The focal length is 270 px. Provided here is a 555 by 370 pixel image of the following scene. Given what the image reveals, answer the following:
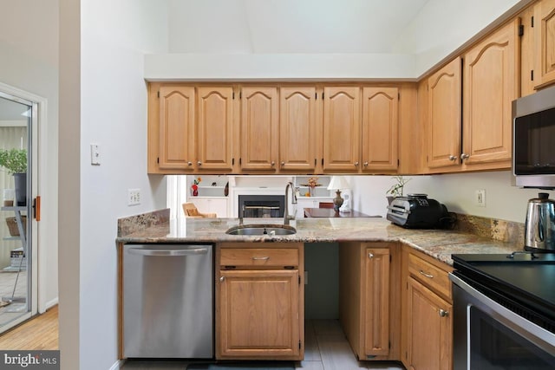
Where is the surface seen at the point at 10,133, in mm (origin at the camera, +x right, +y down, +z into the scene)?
(-2535, -495, 2613)

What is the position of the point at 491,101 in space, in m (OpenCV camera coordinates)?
(1.16, -0.45, 1.49)

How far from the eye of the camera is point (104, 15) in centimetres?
172

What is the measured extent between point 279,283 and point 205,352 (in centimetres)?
67

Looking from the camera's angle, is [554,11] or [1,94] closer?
[554,11]

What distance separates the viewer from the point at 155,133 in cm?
229

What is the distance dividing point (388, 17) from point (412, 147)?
1282mm

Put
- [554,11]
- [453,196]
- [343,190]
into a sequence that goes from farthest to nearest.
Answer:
[343,190] > [453,196] > [554,11]

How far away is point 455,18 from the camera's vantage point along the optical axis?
178 cm

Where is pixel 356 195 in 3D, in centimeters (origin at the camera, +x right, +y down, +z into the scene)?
(132, 17, 456)

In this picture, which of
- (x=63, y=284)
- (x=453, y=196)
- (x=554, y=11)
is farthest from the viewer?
(x=453, y=196)

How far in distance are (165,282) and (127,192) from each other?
690 mm

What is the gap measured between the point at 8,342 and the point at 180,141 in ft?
7.01

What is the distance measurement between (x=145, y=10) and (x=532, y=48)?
2.57m

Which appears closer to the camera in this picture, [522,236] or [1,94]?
[522,236]

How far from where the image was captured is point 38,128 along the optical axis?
2.70m

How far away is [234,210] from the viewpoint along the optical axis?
686 centimetres

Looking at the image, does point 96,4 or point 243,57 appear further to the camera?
point 243,57

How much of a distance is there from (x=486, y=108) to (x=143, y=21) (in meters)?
2.50

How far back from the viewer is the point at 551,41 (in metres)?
1.16

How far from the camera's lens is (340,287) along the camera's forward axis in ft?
8.09

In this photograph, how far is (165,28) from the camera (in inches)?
103

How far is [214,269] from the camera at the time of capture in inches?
72.2
